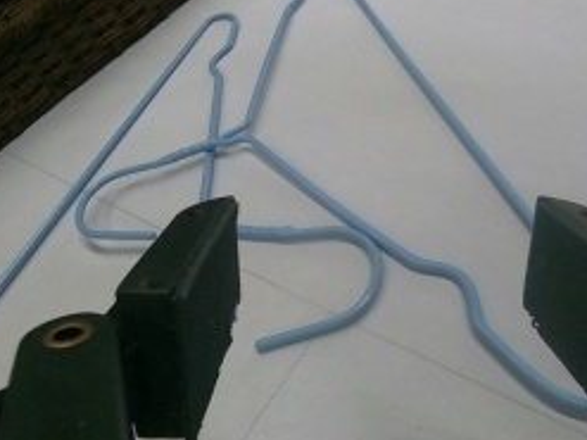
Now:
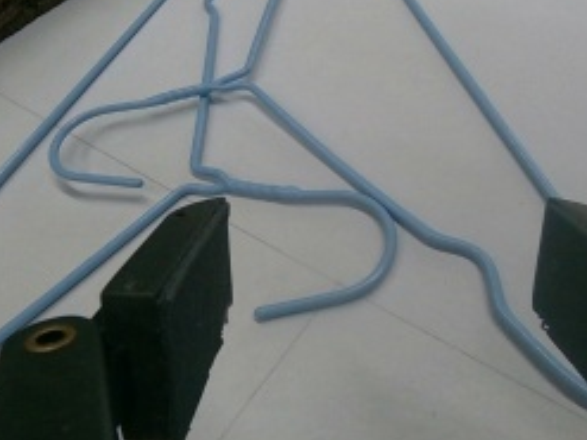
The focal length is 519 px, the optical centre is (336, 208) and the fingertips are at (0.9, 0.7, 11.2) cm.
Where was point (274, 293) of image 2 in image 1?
[273, 325]
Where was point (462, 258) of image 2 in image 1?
[443, 279]
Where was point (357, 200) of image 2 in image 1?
[347, 234]
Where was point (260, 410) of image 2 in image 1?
[262, 434]
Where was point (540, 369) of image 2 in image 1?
[519, 379]
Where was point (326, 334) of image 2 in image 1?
[320, 360]
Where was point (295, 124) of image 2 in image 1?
[289, 170]
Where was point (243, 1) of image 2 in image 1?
[243, 61]
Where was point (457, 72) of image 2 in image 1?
[437, 106]
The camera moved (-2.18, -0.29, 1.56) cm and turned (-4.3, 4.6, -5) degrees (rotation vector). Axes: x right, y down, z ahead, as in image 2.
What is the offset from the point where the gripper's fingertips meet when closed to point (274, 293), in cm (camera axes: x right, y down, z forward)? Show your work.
Match in image 1: (273, 325)
Lens distortion: small
With the camera's turn undone = (273, 325) rotated by (4.3, -4.6, 5) degrees = (223, 278)
Shift in x = 223 − 274 = -51 px
Pixels from centre = 223 − 336 = -113 px
Depth = (focal length × move right − pixels from centre × move ahead) ÷ shift = (519 × (-2.18) − (-113) × 1.56) ÷ (-51) = (-1131.42 − (-176.28)) ÷ (-51) = -955.14 ÷ (-51) = 18.7 cm
Right of the camera = (x − centre x) × depth ÷ focal length = (274 − 336) × 18.7 ÷ 519 = -2.2 cm
Down from the camera = (y − centre y) × depth ÷ focal length = (293 − 208) × 18.7 ÷ 519 = 3.1 cm
Offset = (right, down, depth) − fingertips = (-2.2, 3.1, 18.7) − (0.9, 0.7, 11.2) = (-3.1, 2.4, 7.5) cm
Between the fingers? no
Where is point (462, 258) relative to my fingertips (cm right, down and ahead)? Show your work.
Match in image 1: (443, 279)
Lens distortion: small
With the camera's turn undone = (443, 279) rotated by (4.3, -4.6, 5) degrees = (395, 246)
Shift in x = 395 − 462 = -67 px
Pixels from centre = 395 − 336 = 59 px
Depth = (focal length × move right − pixels from centre × move ahead) ÷ shift = (519 × (-2.18) − 59 × 1.56) ÷ (-67) = (-1131.42 − 92.04) ÷ (-67) = -1223.46 ÷ (-67) = 18.3 cm
Right of the camera = (x − centre x) × depth ÷ focal length = (462 − 336) × 18.3 ÷ 519 = 4.4 cm
Down from the camera = (y − centre y) × depth ÷ focal length = (258 − 208) × 18.3 ÷ 519 = 1.8 cm
Offset = (right, down, depth) − fingertips = (4.4, 1.8, 18.3) − (0.9, 0.7, 11.2) = (3.5, 1.1, 7.1) cm
Between the fingers? no
